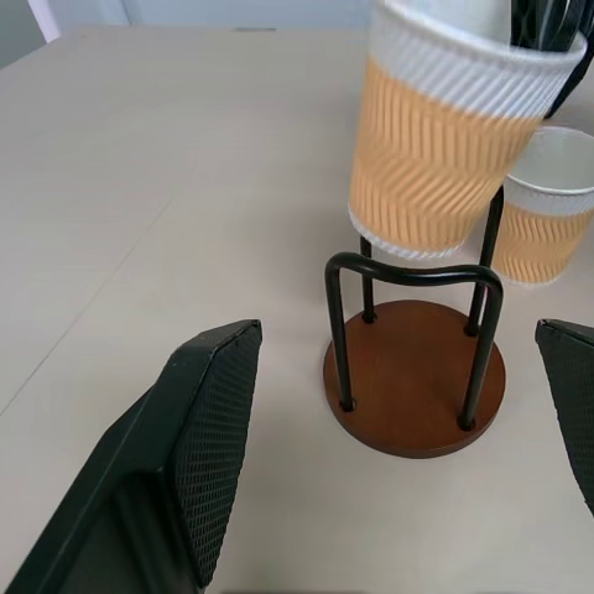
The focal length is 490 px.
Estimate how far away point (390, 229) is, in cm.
20.6
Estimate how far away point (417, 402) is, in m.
0.266
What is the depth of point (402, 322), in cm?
30.6
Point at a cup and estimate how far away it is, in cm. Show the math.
Position in the image: (561, 178)
Endpoints: (507, 276), (584, 133)
Size in pixels = √((584 - 507)² + (276 - 133)²) = 162 px
True size ≈ 10.0 cm
Depth = focal length × true size / size in pixels = 490 × 10.0 / 162 = 30.2 cm
